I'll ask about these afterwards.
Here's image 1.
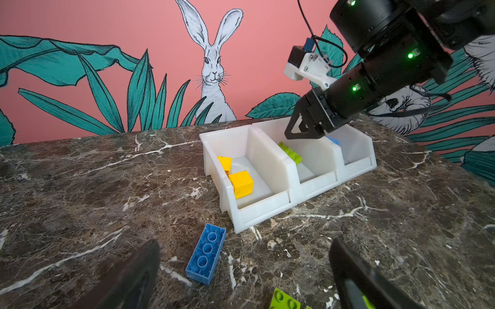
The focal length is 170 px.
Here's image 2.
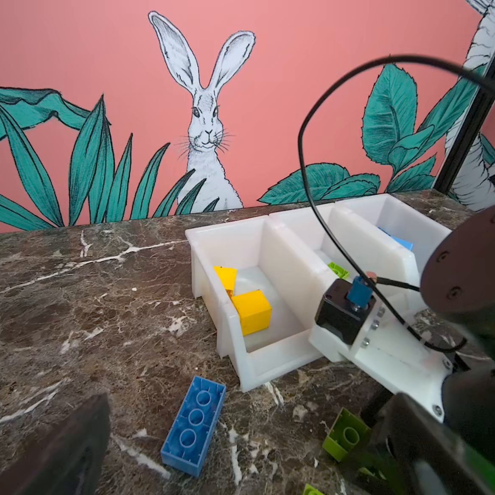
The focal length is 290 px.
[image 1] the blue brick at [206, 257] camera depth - 23.3 centimetres
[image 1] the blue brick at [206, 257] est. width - 3.6 centimetres
